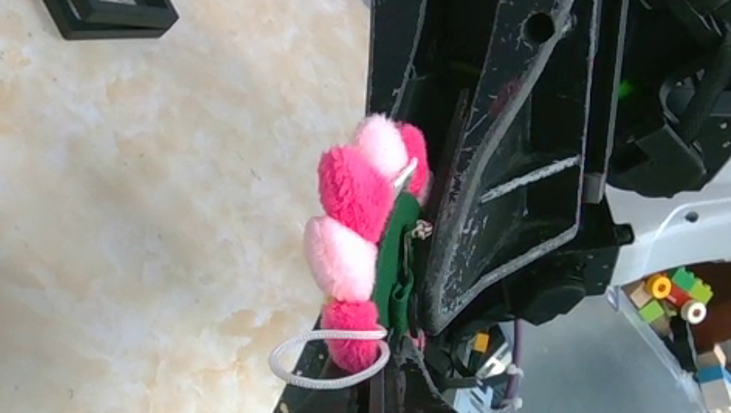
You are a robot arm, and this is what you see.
Query: How far away does point (73, 313) sit from the point where this was shot?
Result: Around 11.9 inches
Query: Depth of point (445, 200) from the viewer?
Result: Around 6.3 inches
Query: Is the distance from the camera to point (56, 399) greater than the distance to point (364, 167)? Yes or no?
Result: Yes
Query: Next: point (154, 322) or point (231, 277), which is closer to the camera?
Result: Point (154, 322)
